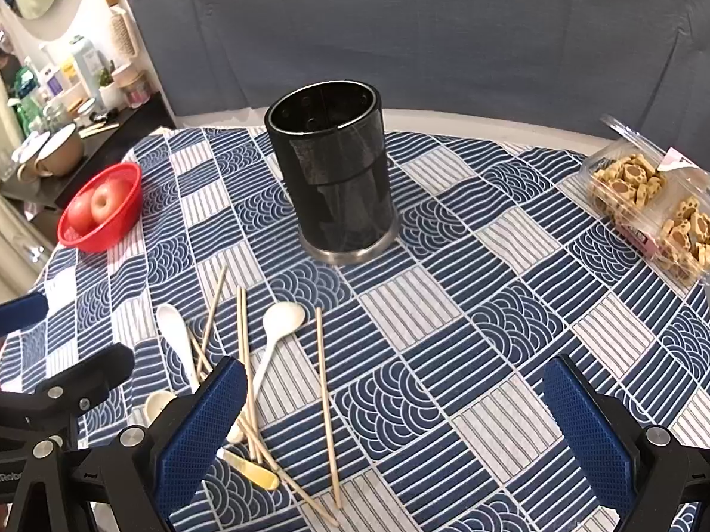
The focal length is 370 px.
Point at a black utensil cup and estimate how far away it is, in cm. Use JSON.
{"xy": [353, 167], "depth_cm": 30.8}
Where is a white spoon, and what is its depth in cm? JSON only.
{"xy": [283, 318], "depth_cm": 34.6}
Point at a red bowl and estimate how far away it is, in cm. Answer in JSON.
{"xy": [98, 240], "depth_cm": 40.8}
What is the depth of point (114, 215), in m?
0.40
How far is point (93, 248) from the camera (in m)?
0.42
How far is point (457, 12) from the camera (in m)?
0.41
